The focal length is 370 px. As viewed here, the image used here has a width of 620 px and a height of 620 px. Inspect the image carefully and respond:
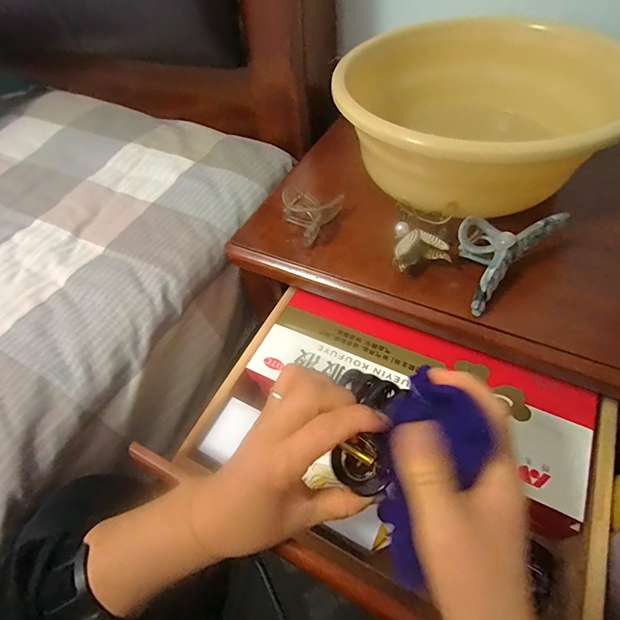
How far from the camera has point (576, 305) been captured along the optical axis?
1.123 feet

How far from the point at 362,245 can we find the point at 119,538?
0.331 m

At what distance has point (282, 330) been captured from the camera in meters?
0.435

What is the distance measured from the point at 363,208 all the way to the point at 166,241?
0.258 meters

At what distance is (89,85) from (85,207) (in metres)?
0.425

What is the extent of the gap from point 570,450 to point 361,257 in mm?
264

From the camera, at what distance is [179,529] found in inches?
9.07

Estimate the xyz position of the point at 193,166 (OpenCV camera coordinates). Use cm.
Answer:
(-18.0, -22.3, 57.8)

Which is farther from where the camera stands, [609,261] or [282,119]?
[282,119]

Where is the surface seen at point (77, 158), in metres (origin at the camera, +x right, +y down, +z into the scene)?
(-0.385, -0.250, 0.618)

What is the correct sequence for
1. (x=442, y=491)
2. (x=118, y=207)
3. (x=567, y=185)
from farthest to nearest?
1. (x=118, y=207)
2. (x=567, y=185)
3. (x=442, y=491)

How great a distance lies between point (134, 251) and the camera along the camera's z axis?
1.569 feet

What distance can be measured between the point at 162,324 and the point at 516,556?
1.268 feet

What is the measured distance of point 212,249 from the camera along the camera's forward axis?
1.603 ft

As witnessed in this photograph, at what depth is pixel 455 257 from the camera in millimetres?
387

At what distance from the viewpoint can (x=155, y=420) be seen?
1.541 feet

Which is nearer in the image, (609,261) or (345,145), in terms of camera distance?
(609,261)

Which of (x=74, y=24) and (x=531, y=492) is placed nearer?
(x=531, y=492)

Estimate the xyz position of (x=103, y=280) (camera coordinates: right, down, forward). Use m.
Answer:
(-0.252, -0.036, 0.454)

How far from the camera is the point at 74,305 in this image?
43.7cm

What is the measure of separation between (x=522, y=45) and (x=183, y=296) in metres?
0.502

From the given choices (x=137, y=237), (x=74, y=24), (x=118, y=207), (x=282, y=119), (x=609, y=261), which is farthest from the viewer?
(x=74, y=24)

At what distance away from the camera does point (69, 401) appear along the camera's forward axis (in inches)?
14.90
